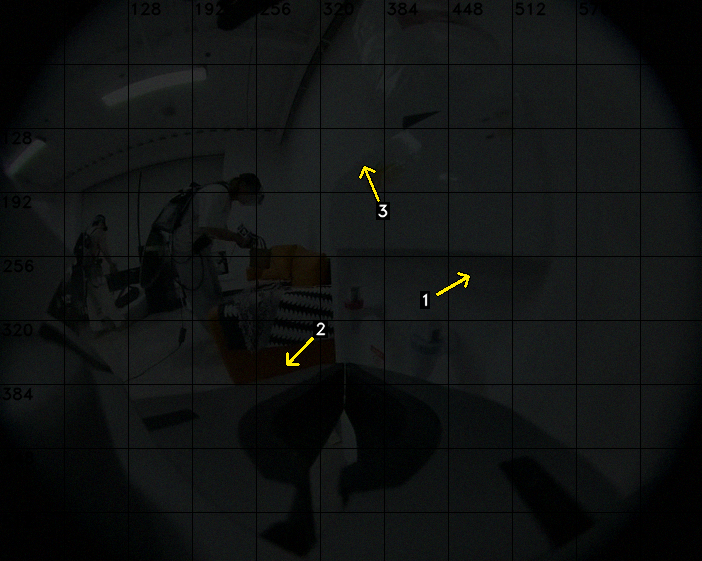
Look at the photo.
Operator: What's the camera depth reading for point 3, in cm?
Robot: 16.3 cm
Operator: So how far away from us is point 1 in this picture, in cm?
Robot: 11.8 cm
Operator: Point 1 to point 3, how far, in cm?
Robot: 15.3 cm
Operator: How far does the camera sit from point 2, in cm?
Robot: 64.9 cm
